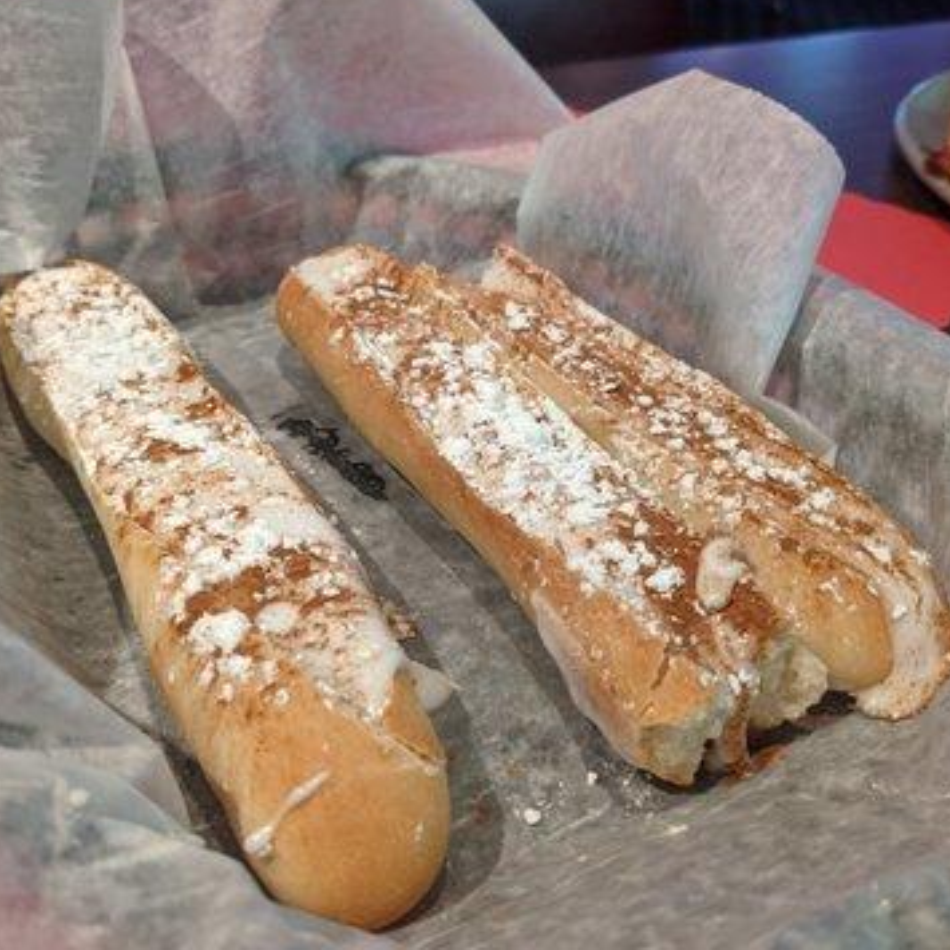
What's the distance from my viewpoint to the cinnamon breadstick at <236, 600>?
0.460 m
